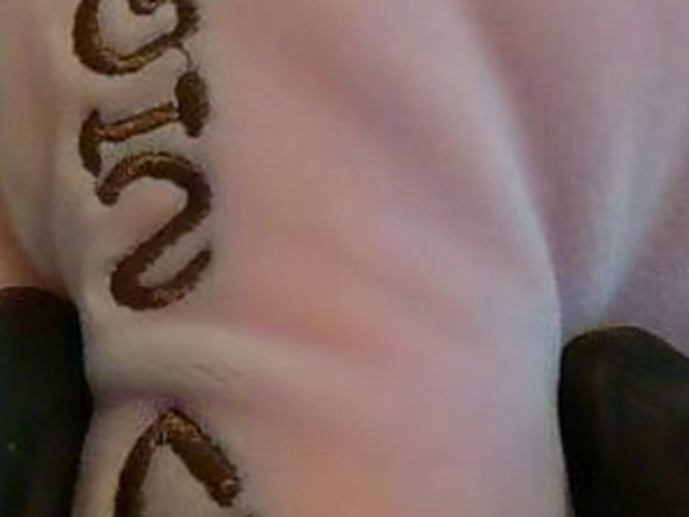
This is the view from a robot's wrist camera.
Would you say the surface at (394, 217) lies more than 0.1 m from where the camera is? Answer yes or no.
no
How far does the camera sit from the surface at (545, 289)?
0.087 m
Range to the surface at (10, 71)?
0.098 m
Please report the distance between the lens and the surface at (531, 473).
0.079 m
